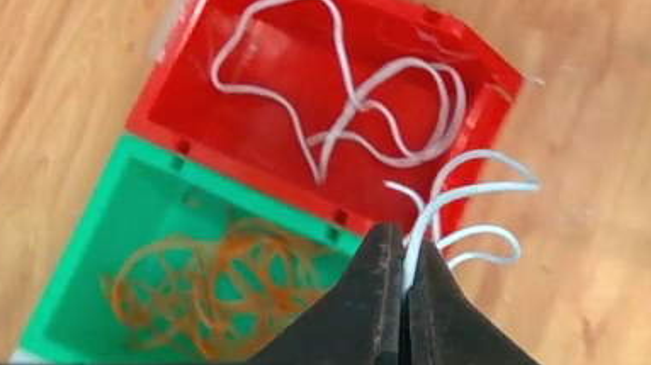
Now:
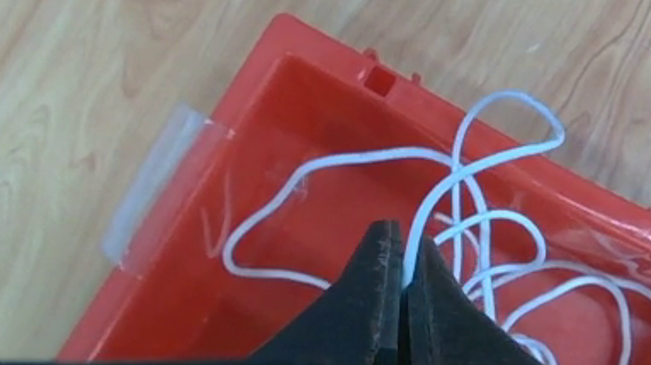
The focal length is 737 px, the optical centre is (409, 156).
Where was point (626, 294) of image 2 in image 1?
[440, 75]
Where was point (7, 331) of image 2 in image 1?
[93, 150]
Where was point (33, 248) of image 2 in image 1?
[102, 100]
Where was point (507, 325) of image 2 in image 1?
[377, 102]
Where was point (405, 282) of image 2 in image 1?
on the gripper
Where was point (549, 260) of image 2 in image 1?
[395, 62]
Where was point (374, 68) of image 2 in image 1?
out of view
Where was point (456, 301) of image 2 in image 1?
on the gripper
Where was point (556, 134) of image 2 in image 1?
out of view
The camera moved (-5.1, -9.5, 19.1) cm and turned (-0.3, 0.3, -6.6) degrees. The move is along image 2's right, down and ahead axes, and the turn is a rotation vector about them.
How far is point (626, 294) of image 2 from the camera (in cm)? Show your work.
Match in image 1: (440, 75)
Lens distortion: small
With the camera's turn undone = (440, 75) rotated by (0.3, -0.3, 6.6) degrees = (445, 75)
Disparity in y = 75 - 294 = -219 px
Pixels from centre = 75 - 156 = -81 px
Depth = (focal length * move down - pixels from centre * move ahead) / disparity = (737 * (-9.5) - (-81) * 19.1) / (-219) = (-7001.5 - (-1547.1)) / (-219) = -5454.4 / (-219) = 24.9 cm
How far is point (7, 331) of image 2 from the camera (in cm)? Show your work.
Match in image 1: (93, 150)
Lens distortion: small
With the camera's turn undone = (93, 150) rotated by (0.3, -0.3, 6.6) degrees = (91, 110)
Disparity in y = 110 - 331 = -221 px
Pixels from centre = 110 - 156 = -46 px
Depth = (focal length * move down - pixels from centre * move ahead) / disparity = (737 * (-9.5) - (-46) * 19.1) / (-221) = (-7001.5 - (-878.6)) / (-221) = -6122.9 / (-221) = 27.7 cm
